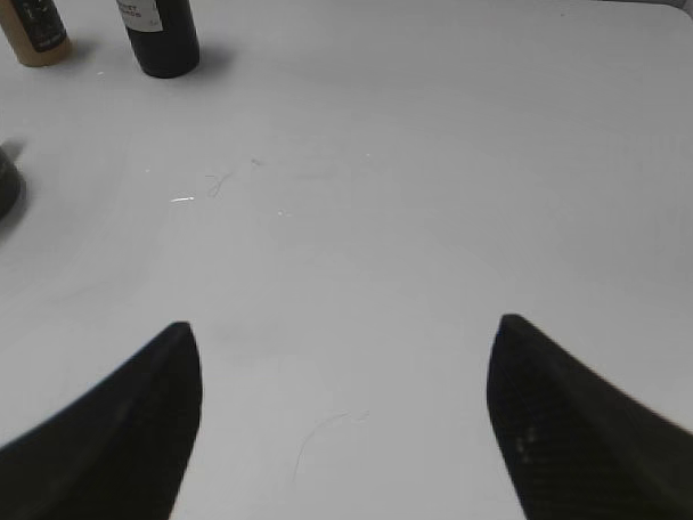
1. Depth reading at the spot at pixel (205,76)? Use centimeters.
52.4 cm
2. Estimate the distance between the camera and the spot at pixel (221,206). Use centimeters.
42.5 cm
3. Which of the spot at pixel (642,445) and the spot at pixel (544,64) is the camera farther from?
The spot at pixel (544,64)
